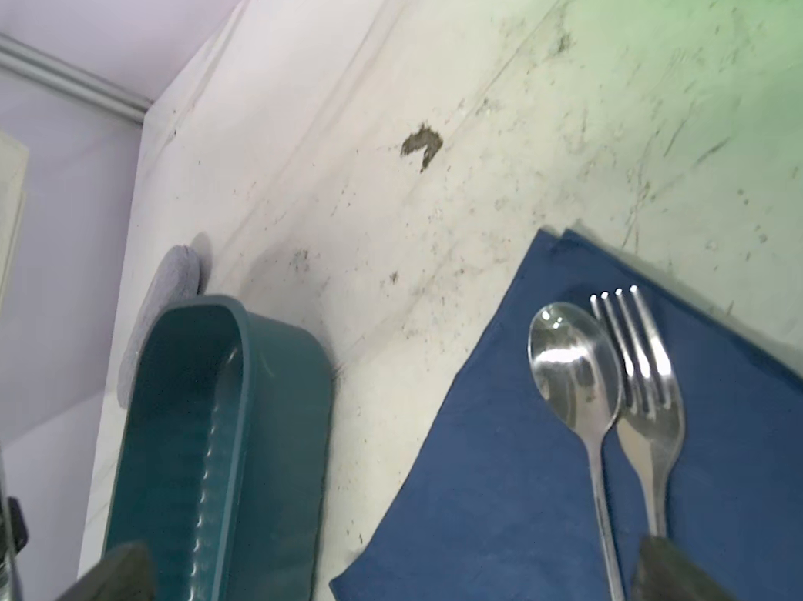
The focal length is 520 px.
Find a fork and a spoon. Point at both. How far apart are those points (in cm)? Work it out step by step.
Fork: pixel (651, 417), depth ≈ 17.9 cm
Spoon: pixel (569, 347), depth ≈ 18.9 cm
Gap in the image plane ≈ 3.2 cm
Depth gap = 18.9 − 17.9 = 1.0 cm
Distance = √(gap in the image plane² + depth gap²) = √(3.2² + 1.0²) = 3.4 cm
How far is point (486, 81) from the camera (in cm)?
27.0
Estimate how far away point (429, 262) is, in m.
0.274
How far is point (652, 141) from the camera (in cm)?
20.1
